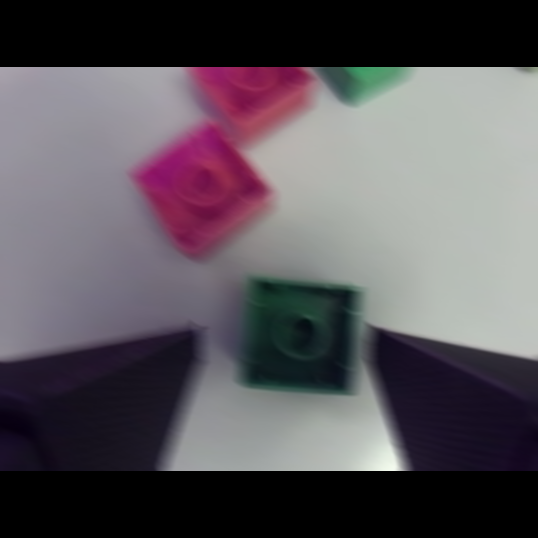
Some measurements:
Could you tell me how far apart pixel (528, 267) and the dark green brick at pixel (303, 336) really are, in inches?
3.9
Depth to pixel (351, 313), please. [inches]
4.1
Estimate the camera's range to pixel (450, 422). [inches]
2.5
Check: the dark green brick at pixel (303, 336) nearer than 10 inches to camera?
yes
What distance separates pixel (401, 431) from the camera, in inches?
3.5
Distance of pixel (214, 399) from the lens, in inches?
4.8
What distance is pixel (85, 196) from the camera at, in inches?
5.1
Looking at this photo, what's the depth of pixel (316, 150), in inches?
5.2
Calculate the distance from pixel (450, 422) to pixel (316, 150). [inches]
4.1
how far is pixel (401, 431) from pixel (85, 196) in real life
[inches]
5.3
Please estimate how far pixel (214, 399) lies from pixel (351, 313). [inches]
2.2
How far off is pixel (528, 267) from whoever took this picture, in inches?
5.0
